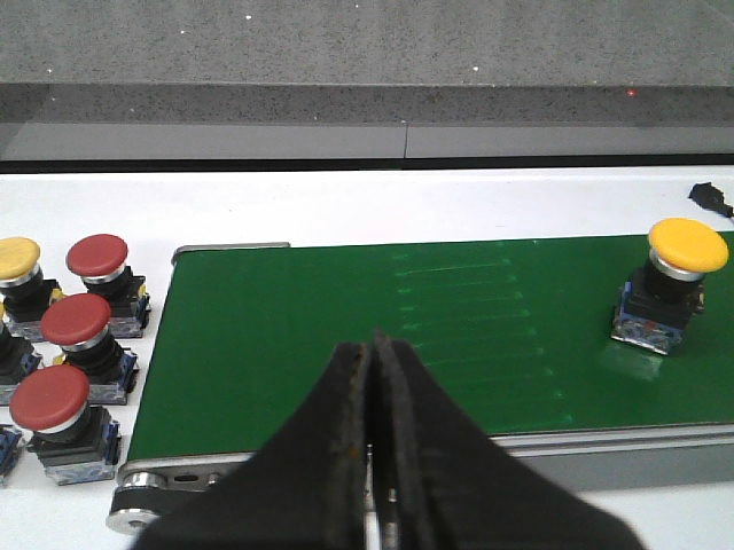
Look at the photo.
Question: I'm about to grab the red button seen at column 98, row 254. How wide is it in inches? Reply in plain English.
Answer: Probably around 1.4 inches.

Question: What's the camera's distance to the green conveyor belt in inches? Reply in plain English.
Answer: 13.7 inches or so.

